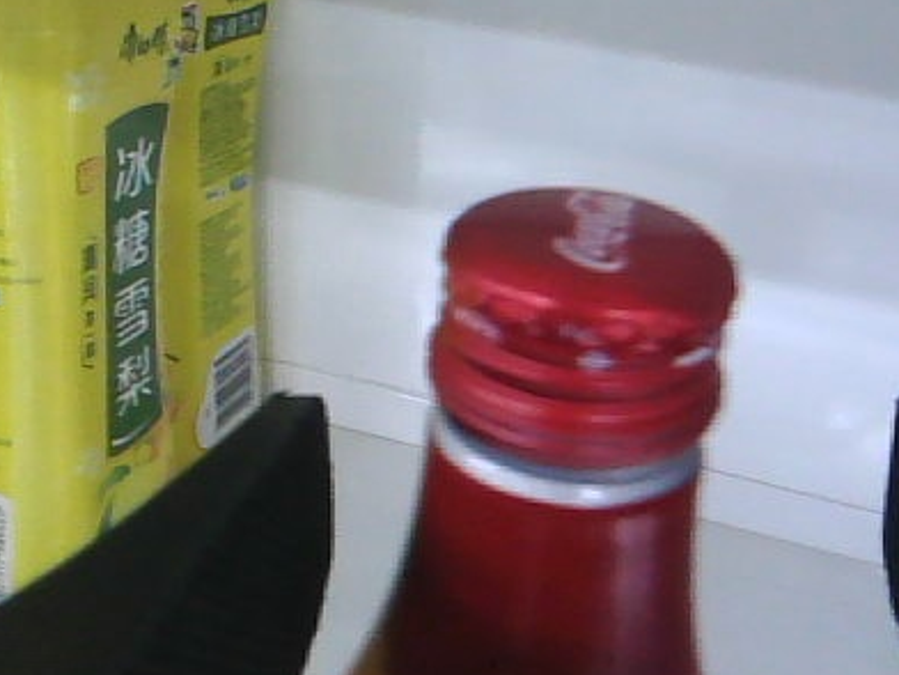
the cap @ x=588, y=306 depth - 9.3 cm.
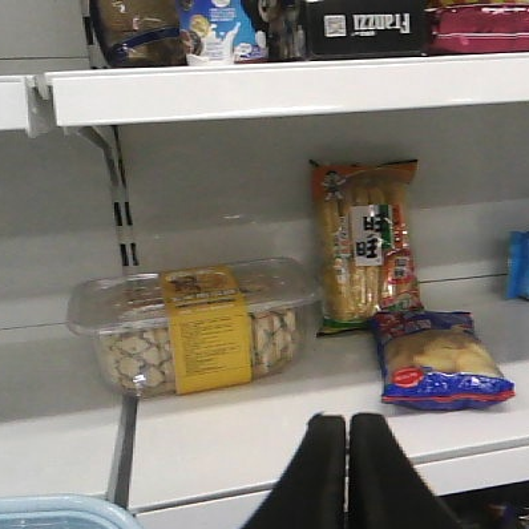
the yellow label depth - 60.8 cm.
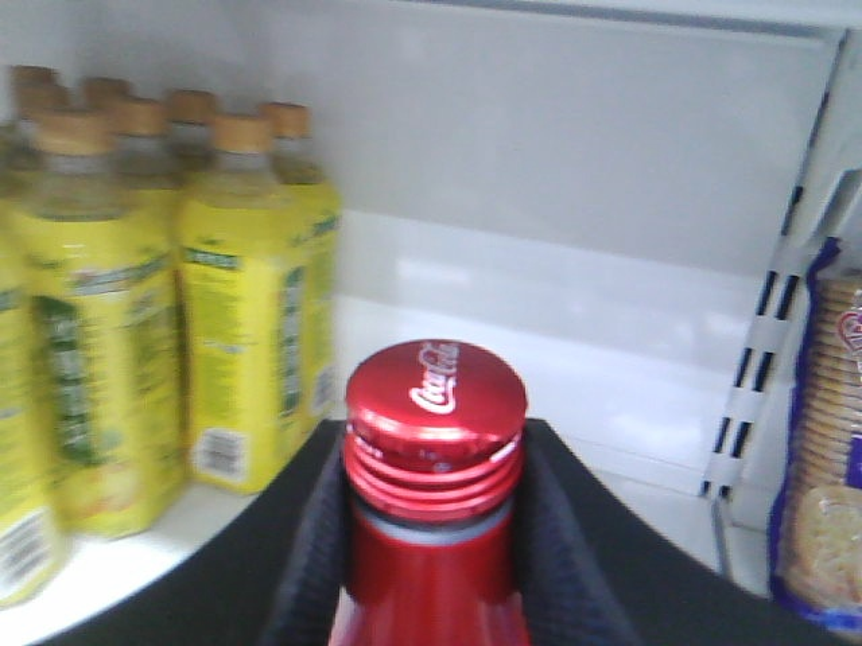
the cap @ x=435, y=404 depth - 9.1 cm.
